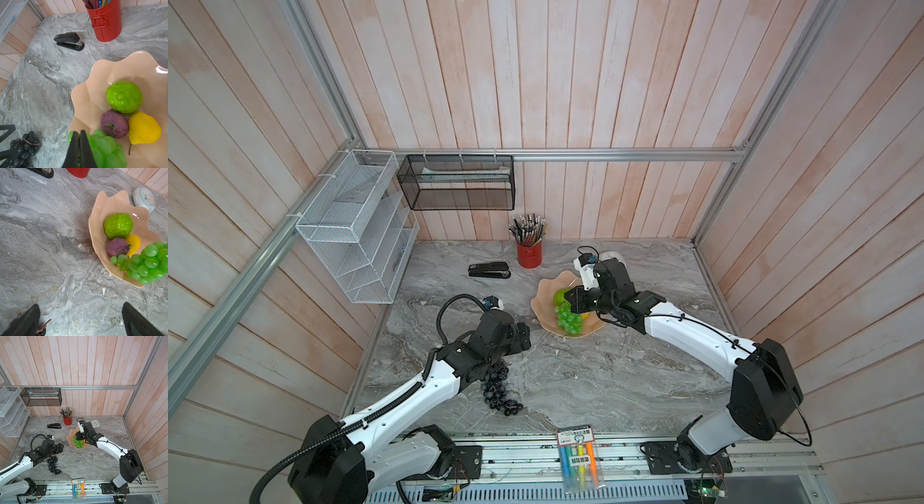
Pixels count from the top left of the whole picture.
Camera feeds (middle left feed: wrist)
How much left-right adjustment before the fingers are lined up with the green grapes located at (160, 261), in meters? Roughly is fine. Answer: Right: 0.14 metres.
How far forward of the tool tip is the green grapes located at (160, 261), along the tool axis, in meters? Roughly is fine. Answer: Approximately 0.08 metres.
